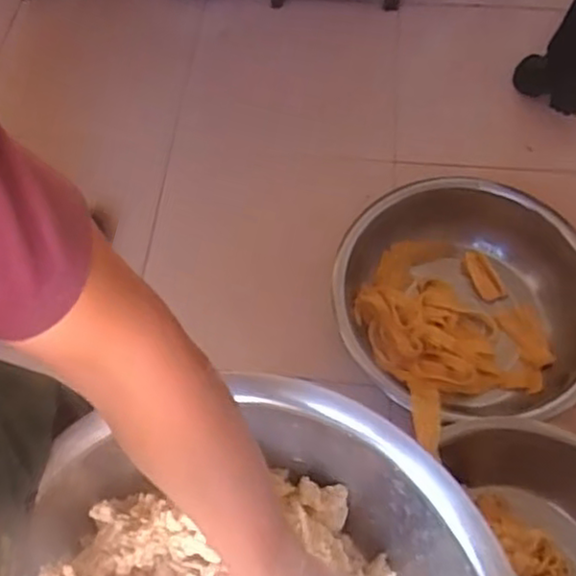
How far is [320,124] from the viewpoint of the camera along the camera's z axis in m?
1.767

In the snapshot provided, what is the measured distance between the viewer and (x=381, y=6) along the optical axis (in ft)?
5.962

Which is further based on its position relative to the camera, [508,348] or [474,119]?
[474,119]

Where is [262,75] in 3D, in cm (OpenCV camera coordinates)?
(-6.9, -58.2, 177.6)

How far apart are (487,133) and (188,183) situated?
81.4 cm

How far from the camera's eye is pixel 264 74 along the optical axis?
5.839ft

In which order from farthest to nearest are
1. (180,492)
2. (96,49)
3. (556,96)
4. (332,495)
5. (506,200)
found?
1. (96,49)
2. (556,96)
3. (506,200)
4. (332,495)
5. (180,492)

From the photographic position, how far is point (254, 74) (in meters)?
1.784

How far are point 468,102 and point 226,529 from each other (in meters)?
1.481

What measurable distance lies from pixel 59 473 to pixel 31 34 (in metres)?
1.738

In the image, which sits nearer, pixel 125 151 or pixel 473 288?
pixel 473 288

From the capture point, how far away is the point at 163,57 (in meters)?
1.834

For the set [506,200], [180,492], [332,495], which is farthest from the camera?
[506,200]

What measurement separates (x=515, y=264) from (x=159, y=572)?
109.7 cm

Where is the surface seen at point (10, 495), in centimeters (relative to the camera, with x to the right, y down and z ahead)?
(-19.4, 14.3, 47.9)

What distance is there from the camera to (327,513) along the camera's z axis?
670mm

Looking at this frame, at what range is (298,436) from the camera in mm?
655

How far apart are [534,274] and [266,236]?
0.706m

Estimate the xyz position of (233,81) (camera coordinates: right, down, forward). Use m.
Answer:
(-0.149, -0.570, 1.785)

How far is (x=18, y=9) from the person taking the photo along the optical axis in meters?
1.946

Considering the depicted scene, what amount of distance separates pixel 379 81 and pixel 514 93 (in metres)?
0.344

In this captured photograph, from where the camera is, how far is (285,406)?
621mm
